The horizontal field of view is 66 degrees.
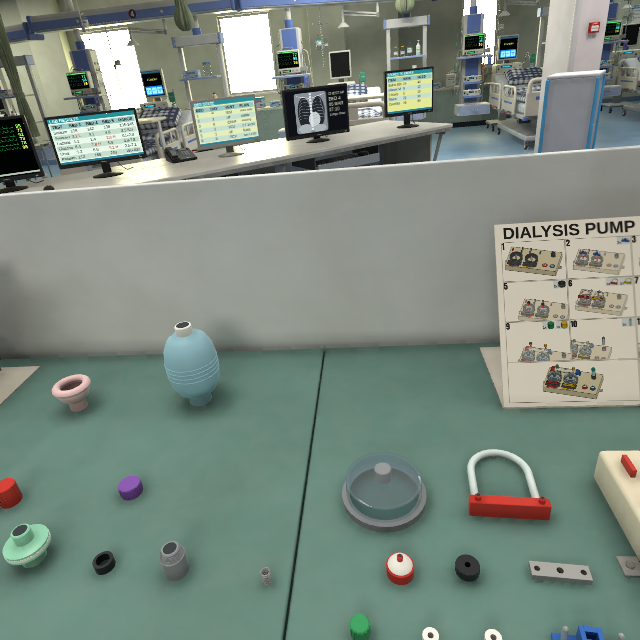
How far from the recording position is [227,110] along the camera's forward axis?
3539mm

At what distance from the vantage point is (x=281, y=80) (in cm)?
690.0

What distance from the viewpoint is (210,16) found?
8.445m

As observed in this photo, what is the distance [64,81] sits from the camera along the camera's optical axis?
8.893 meters

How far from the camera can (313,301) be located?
983 mm

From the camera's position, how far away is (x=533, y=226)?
2.642ft

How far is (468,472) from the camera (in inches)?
26.77

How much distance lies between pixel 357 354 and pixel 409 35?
9.847 m

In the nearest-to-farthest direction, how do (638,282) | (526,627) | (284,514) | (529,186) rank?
1. (526,627)
2. (284,514)
3. (638,282)
4. (529,186)

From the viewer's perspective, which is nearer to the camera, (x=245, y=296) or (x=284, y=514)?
(x=284, y=514)

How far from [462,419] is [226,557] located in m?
0.413

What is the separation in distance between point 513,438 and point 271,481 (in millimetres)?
368

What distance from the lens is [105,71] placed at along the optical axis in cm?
905.5

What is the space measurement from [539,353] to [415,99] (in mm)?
3873

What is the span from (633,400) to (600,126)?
29.427ft

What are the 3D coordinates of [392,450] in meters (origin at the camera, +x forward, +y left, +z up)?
(0.742, -0.110, -0.197)

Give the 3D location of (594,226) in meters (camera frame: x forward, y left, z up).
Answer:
(0.794, -0.444, 0.151)

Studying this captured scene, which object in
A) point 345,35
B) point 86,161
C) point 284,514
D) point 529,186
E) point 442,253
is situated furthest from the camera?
point 345,35

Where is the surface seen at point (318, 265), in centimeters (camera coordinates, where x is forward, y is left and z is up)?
(94.6, 0.3, 10.5)

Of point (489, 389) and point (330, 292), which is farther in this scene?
point (330, 292)

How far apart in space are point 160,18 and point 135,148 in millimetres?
4278

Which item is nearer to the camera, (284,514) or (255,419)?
(284,514)

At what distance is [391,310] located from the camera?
97.9 cm
